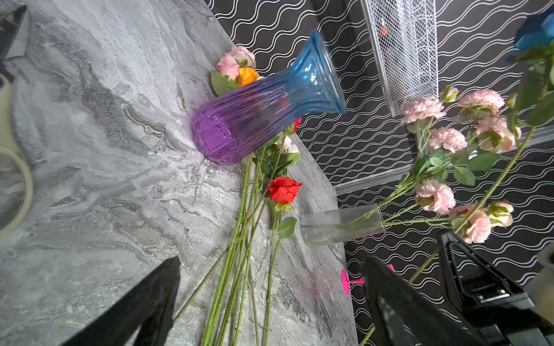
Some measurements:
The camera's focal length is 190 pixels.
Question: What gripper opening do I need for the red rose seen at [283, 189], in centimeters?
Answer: 6.0cm

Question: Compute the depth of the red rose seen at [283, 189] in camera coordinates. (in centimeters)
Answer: 39.0cm

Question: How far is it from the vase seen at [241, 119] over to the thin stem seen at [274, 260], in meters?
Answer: 0.267m

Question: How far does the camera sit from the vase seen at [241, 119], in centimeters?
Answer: 27.3cm

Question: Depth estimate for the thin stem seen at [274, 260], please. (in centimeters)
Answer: 38.4cm

